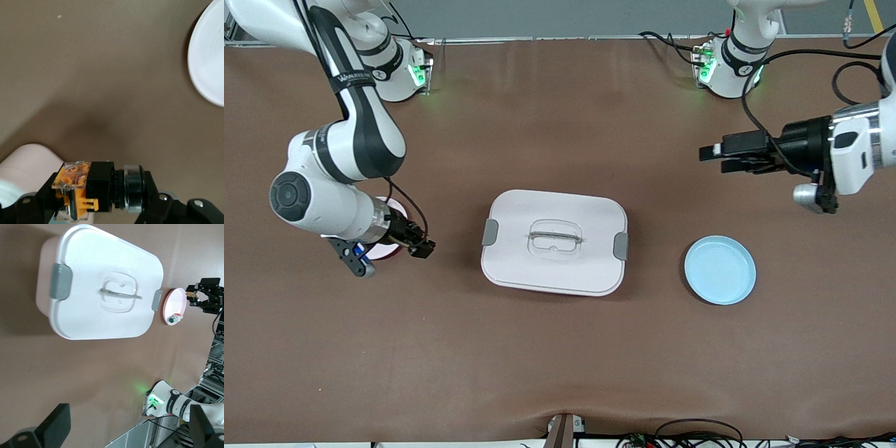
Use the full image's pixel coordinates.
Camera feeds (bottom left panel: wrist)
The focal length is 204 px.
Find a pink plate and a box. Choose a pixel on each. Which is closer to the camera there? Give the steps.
Pink plate: at (174, 301), depth ~ 96.4 cm
Box: at (99, 263), depth ~ 42.8 cm
Comparison: 42.8 < 96.4
Closer: box
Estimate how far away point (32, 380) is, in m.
0.570
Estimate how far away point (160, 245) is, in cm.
77.9
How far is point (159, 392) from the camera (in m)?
1.086
